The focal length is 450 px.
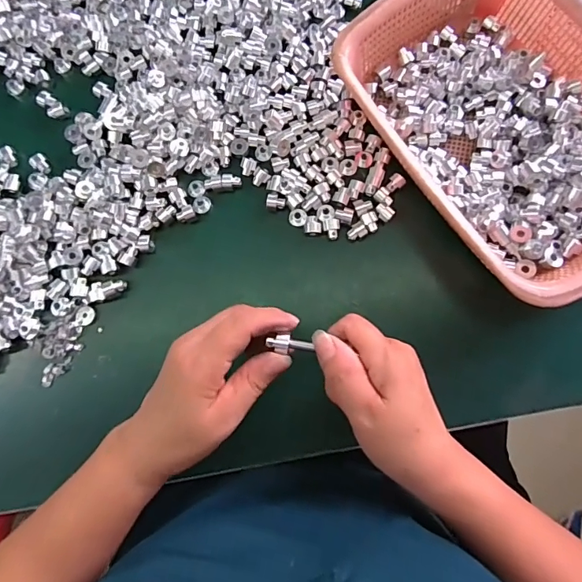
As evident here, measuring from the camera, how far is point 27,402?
42.1 centimetres

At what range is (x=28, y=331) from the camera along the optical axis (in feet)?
1.38

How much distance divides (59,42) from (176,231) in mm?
245

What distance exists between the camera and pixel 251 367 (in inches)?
12.83

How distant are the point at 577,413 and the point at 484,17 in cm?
128.8

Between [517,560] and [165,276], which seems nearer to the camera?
[517,560]

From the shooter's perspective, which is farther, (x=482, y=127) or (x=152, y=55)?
(x=152, y=55)

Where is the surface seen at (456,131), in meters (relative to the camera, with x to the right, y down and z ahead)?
(0.157, -0.154, 0.398)

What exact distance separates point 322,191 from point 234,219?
89 mm

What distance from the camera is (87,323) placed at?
0.42 metres

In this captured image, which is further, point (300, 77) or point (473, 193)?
point (300, 77)

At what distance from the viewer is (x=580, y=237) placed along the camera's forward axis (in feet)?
1.23

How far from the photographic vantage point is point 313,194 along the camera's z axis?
0.41 metres

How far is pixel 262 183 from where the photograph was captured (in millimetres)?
421

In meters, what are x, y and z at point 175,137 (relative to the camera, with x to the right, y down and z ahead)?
(-0.111, -0.152, 0.419)

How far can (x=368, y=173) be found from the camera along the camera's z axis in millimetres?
411

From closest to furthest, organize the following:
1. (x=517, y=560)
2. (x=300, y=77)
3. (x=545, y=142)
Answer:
(x=517, y=560) → (x=545, y=142) → (x=300, y=77)

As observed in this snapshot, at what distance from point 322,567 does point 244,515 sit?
0.07 m

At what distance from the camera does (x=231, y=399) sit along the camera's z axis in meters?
0.32

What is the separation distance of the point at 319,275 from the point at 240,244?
0.265 ft

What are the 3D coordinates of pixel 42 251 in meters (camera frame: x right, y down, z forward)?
(-0.225, -0.042, 0.420)

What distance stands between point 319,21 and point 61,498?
465 mm

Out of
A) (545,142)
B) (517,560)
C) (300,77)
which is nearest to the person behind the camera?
(517,560)
